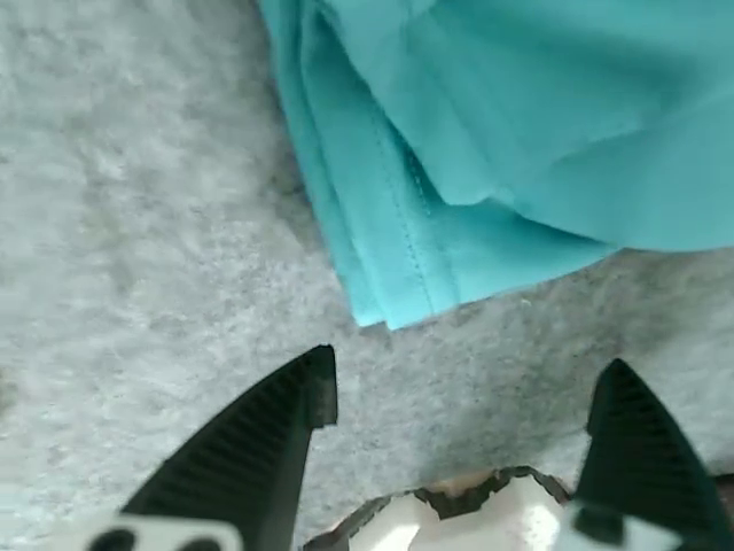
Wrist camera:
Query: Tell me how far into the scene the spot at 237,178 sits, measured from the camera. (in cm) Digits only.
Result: 11.9
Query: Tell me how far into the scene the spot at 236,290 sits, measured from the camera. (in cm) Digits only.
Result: 14.1
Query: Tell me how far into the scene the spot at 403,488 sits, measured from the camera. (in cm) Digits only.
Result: 22.4
